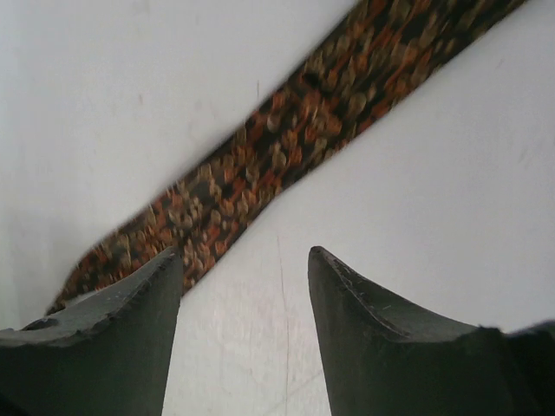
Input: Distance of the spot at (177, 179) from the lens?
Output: ~31.1cm
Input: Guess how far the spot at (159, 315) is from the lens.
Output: ~11.1cm
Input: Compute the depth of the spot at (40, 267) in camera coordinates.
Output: ~38.2cm
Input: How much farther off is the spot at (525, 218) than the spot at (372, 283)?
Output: ~14.3cm
